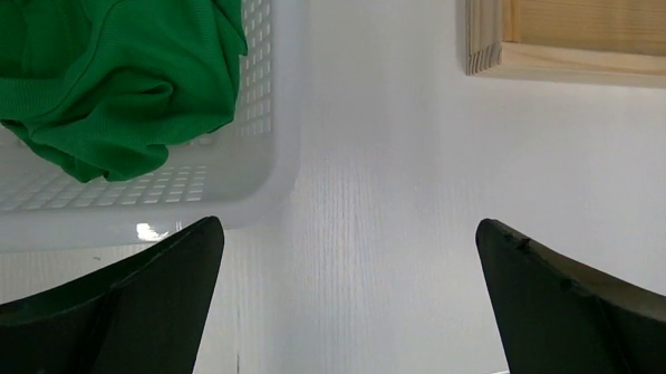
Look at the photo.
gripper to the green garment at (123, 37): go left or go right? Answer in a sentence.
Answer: In the photo, the green garment is found to the left of the gripper.
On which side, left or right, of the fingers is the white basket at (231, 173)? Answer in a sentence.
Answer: From the hand's current position, the white basket is to the left.
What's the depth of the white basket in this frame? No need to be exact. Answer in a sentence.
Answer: The distance between the lens and the white basket is 255mm.
